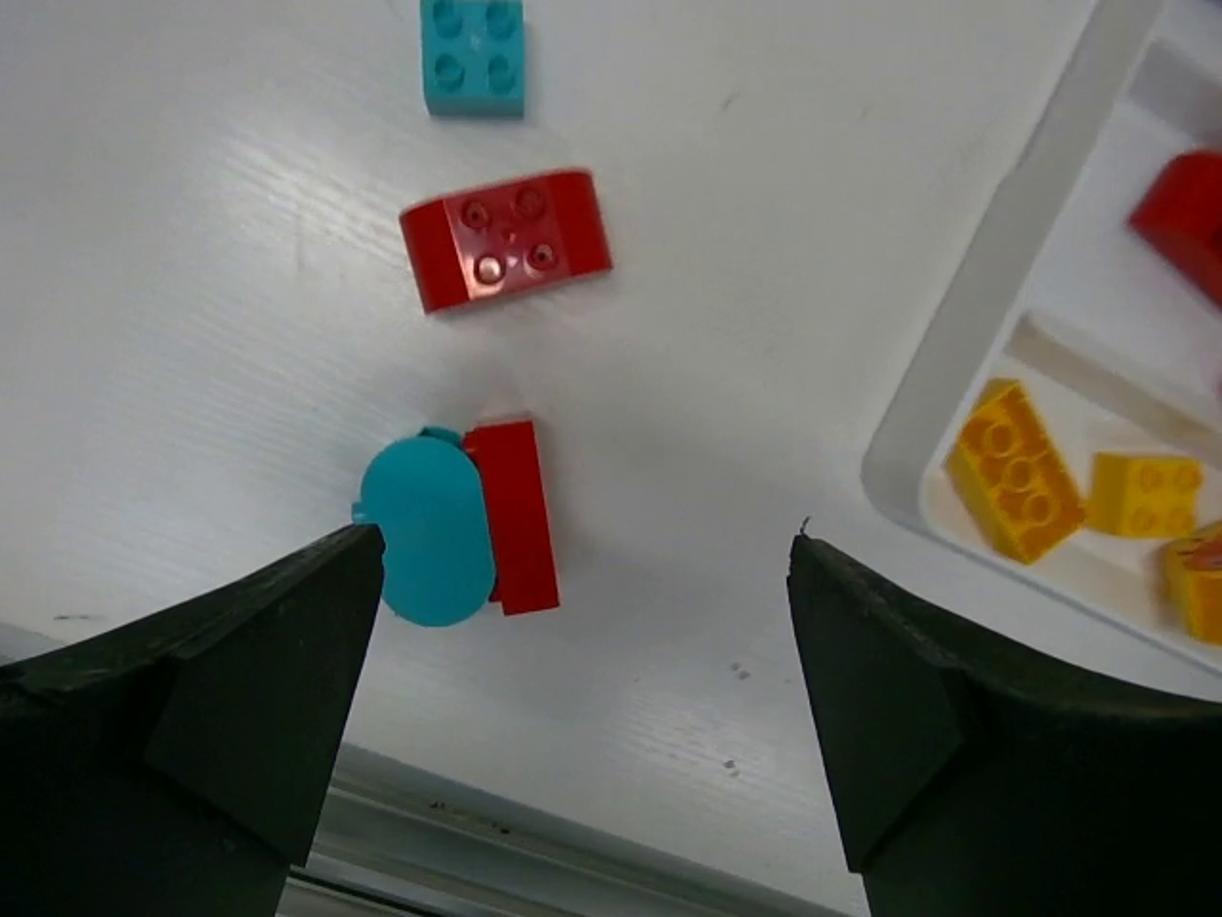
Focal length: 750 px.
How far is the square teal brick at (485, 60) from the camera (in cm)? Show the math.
Real span ~ 3.1 cm
Edges: (422, 60), (524, 60)
Apparent span = 524 - 422 = 102 px
Distance from the camera = focal length * real span / apparent span = 750 * 3.1 / 102 = 22.8 cm
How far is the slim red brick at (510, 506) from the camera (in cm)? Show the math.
Real span ~ 6.3 cm
Edges: (496, 422), (528, 611)
Apparent span = sqrt((528 - 496)**2 + (611 - 422)**2) = 192 px
Distance from the camera = focal length * real span / apparent span = 750 * 6.3 / 192 = 24.6 cm
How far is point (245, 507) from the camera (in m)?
0.26
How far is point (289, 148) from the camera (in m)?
0.25
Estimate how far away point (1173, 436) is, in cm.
28.7
